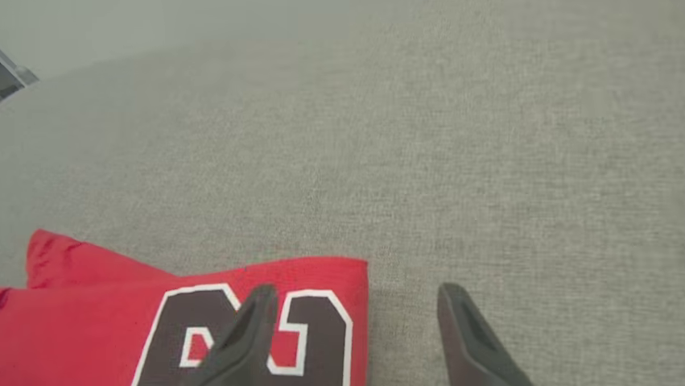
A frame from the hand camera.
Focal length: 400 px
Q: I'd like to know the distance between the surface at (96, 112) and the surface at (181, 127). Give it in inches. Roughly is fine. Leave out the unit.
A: 5
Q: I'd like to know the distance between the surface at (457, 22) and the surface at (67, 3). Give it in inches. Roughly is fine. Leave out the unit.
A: 33
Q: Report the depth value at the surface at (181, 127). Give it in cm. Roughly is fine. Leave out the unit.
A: 30
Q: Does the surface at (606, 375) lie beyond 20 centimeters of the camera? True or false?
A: False
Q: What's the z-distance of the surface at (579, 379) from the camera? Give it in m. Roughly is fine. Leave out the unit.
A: 0.12
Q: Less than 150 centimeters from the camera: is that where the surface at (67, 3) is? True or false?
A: True
